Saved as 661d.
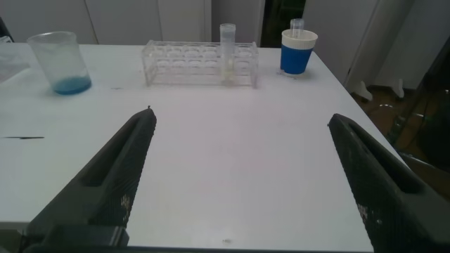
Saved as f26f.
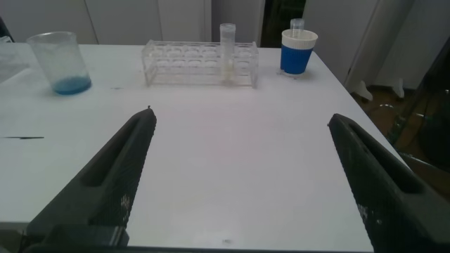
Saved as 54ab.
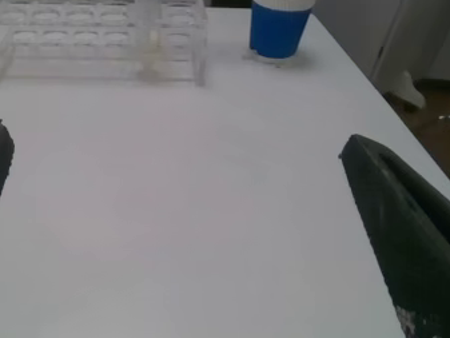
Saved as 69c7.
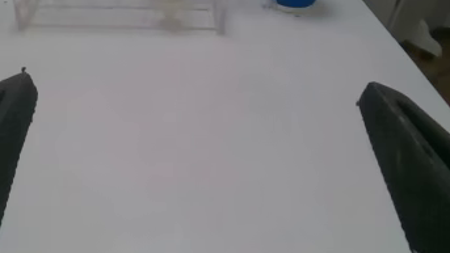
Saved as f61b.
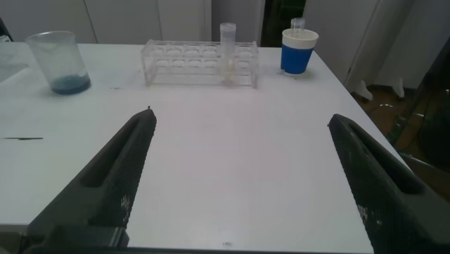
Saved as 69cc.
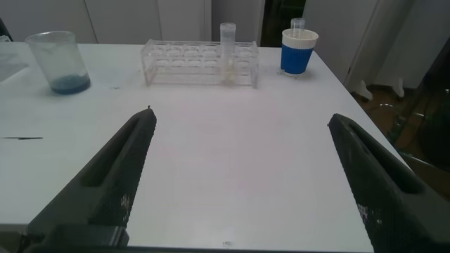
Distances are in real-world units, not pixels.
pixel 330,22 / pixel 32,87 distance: 1.554 meters
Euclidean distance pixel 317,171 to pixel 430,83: 0.969 meters
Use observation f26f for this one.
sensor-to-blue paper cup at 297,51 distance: 0.496 meters
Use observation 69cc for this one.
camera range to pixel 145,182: 0.297 meters
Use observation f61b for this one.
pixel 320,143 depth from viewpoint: 0.362 meters
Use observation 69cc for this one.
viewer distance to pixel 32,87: 0.481 meters
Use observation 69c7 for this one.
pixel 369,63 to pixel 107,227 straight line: 0.329 meters
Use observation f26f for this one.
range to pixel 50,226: 0.062 meters
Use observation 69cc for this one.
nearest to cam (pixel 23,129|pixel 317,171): Pixel 317,171
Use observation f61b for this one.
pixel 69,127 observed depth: 0.379 meters
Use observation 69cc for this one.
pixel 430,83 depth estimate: 0.921 meters
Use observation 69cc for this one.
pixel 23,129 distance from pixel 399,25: 2.106 meters
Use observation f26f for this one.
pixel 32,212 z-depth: 0.264 meters
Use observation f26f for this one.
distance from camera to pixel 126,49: 0.655 meters
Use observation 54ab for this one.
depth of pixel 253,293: 0.294 meters
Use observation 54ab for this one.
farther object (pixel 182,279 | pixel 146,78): Pixel 146,78
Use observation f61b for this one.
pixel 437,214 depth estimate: 0.066 meters
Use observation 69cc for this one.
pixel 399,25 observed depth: 1.585 meters
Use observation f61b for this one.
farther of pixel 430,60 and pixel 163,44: Pixel 430,60
